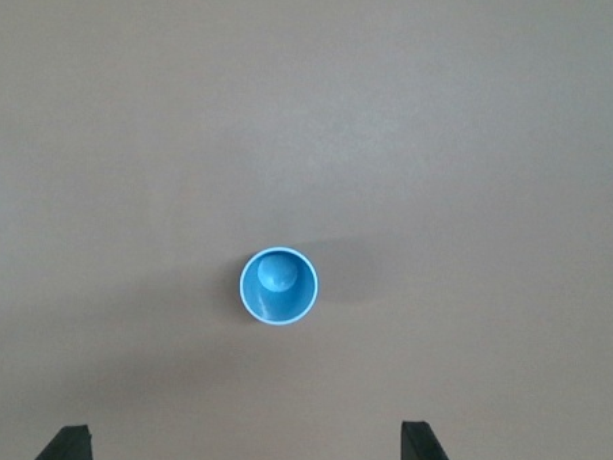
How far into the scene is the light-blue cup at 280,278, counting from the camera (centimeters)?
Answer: roughly 63 centimeters
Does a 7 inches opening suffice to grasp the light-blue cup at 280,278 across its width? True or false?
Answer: true
